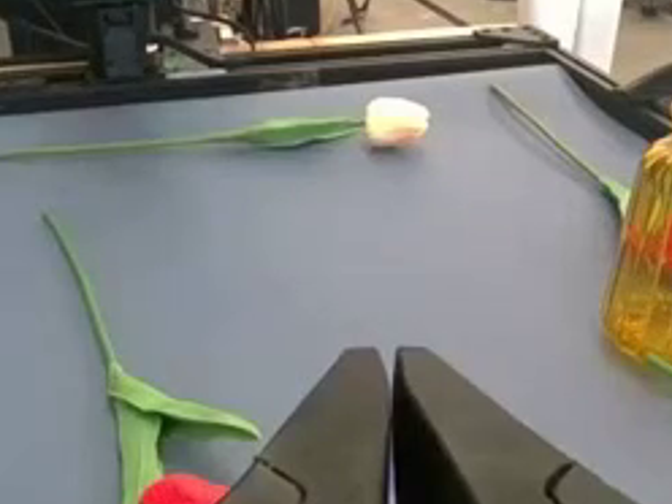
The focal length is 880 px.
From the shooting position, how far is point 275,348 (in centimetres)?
39.6

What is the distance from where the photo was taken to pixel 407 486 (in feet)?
0.296

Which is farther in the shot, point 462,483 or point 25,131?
point 25,131

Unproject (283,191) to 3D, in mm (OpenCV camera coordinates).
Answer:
(-34, -39, 553)

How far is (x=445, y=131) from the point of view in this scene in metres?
0.642

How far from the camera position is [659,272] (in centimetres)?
36.1

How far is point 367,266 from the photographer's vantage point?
46.3 cm

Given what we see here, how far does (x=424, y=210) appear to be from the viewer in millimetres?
524

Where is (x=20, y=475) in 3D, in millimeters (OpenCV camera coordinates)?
(-118, 83, 323)

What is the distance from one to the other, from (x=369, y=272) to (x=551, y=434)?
147 mm

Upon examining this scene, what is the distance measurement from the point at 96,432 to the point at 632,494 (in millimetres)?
202

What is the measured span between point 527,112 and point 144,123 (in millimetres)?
293

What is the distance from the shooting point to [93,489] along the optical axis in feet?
1.038

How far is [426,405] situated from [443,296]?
1.154 feet

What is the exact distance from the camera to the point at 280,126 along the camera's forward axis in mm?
618

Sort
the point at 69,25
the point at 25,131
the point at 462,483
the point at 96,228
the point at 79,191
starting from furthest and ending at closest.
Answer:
the point at 69,25, the point at 25,131, the point at 79,191, the point at 96,228, the point at 462,483

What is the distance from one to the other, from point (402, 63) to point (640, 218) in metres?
0.433

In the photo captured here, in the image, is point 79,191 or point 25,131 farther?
point 25,131

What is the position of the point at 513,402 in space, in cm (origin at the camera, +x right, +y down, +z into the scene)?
(7.2, 6.1, 36.0)

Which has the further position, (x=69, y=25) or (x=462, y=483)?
(x=69, y=25)

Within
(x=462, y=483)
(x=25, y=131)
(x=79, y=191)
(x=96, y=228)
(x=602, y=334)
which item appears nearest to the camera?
(x=462, y=483)

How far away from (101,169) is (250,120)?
0.431ft

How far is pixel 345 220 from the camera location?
51.5 centimetres
